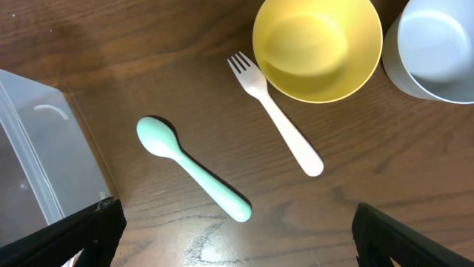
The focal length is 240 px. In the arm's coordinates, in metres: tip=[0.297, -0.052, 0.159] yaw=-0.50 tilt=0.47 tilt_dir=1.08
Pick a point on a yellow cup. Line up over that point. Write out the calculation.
Yellow cup: pixel (318, 35)
Where the gripper would land: (236, 171)
Offset right in the image ~ 0.089 m
Offset up in the image ~ 0.149 m
Image right, in the arm's axes = (cos(yaw), sin(yaw)) = (cos(-0.50), sin(-0.50)) = (0.878, -0.479)
Image up, in the arm's axes = (-sin(yaw), cos(yaw)) = (0.479, 0.878)
Move = offset right * image right + offset up * image up = 0.089 * (0.878, -0.479) + 0.149 * (0.479, 0.878) = (0.150, 0.088) m
Target = tip + move = (0.297, -0.052) + (0.150, 0.088) = (0.447, 0.036) m
Length of the move = sqrt(0.150**2 + 0.088**2) = 0.174 m
Lined up before moving (within 0.02 m)? 0.174 >= 0.02, so no
